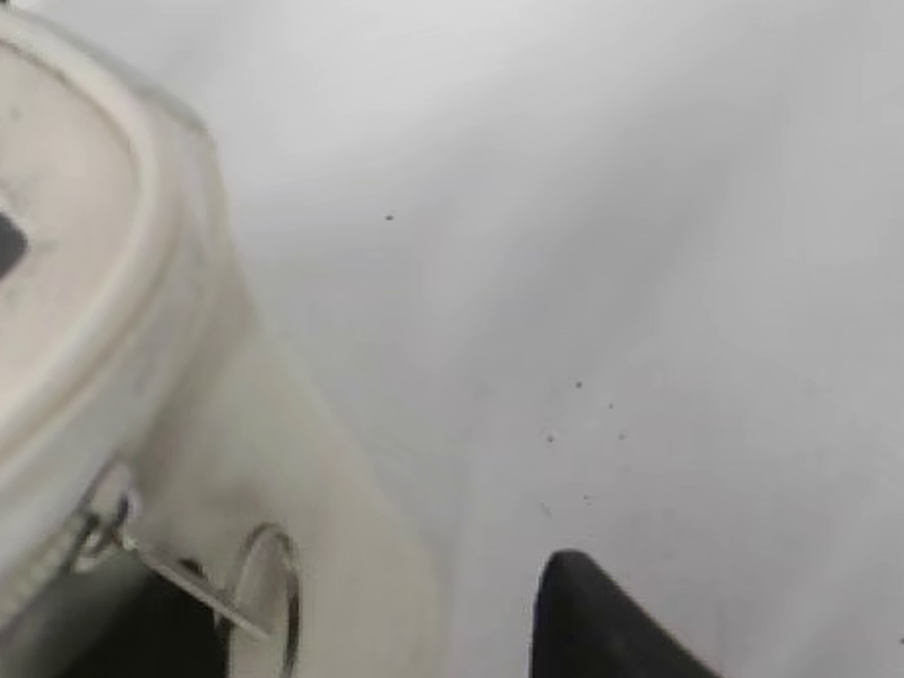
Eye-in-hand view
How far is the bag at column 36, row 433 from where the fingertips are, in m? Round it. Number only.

0.06

